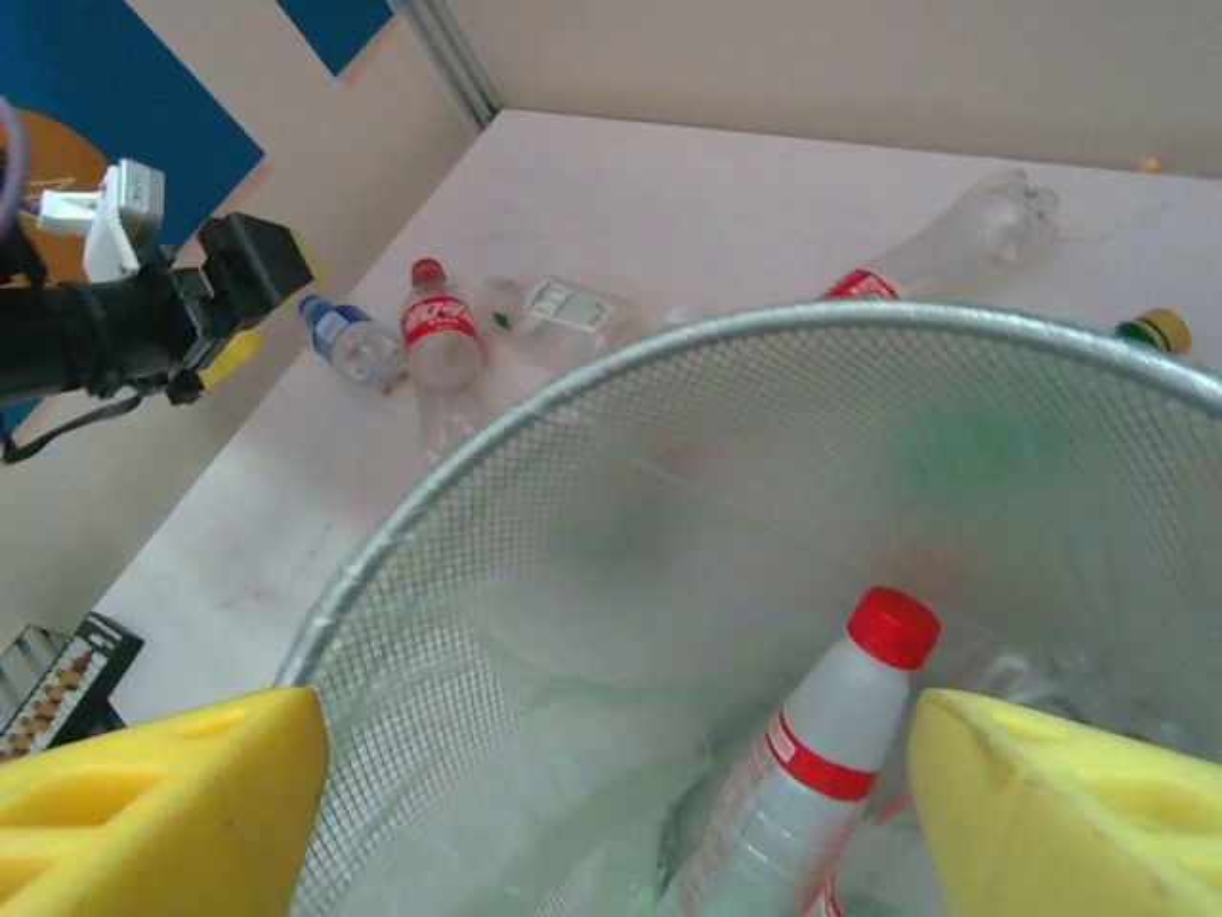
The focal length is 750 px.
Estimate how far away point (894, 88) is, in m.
0.570
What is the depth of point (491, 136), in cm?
82.9
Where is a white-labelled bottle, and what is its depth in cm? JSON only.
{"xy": [791, 801], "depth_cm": 29.0}
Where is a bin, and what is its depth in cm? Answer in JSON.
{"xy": [566, 631], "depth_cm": 26.5}
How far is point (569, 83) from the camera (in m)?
0.772
